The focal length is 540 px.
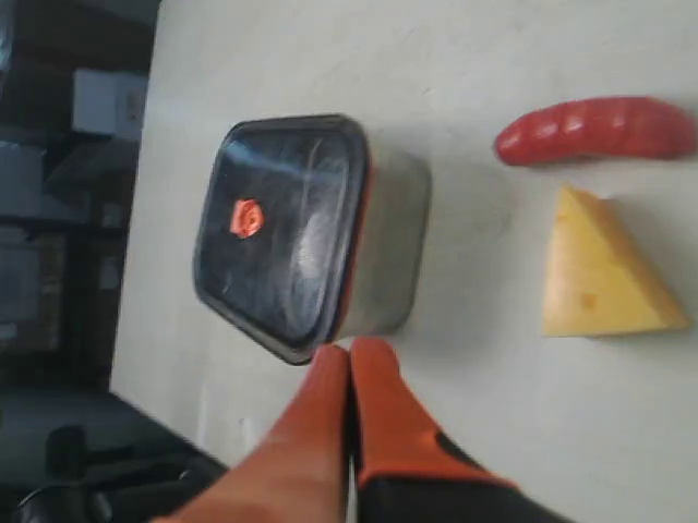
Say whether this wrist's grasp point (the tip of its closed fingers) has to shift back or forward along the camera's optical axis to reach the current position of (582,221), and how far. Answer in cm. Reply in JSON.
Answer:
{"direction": "forward", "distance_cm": 11.7}

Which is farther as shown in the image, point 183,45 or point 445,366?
point 183,45

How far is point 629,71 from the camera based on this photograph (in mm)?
257

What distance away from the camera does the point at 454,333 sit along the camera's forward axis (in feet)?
1.048

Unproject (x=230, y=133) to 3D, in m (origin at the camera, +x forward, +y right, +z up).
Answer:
(0.438, -0.095, 0.086)

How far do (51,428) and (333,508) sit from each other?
167.2 cm

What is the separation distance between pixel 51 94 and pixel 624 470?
1848 mm

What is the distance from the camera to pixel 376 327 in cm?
34.1

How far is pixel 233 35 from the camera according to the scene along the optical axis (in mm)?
661

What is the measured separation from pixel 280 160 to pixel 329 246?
91 mm

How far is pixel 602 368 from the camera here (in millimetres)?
247

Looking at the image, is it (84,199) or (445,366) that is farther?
(84,199)

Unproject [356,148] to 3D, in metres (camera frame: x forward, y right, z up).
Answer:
(0.301, 0.005, 0.051)

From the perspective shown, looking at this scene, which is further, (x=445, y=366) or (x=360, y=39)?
(x=360, y=39)

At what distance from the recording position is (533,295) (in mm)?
280

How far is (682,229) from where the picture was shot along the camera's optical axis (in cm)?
22.8

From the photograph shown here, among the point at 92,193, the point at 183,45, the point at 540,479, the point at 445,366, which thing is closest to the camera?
the point at 540,479

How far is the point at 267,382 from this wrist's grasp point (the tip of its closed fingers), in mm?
387

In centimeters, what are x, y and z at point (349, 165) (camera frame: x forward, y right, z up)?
(30.1, 0.1, 4.1)

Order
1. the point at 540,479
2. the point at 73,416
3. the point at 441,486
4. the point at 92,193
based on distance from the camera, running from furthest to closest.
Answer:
the point at 92,193 → the point at 73,416 → the point at 540,479 → the point at 441,486

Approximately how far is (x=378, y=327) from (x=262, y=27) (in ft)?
1.319

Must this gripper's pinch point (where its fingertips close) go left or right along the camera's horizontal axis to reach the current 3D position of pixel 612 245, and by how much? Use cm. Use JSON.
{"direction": "right", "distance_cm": 10.9}

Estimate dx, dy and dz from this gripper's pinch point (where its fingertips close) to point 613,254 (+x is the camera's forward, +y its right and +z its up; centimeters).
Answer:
(10.4, 10.8, 2.7)

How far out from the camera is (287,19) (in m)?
0.552

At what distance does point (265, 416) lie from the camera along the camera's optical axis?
484 mm

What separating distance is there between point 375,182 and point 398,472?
0.808ft

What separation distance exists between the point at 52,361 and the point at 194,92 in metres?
1.462
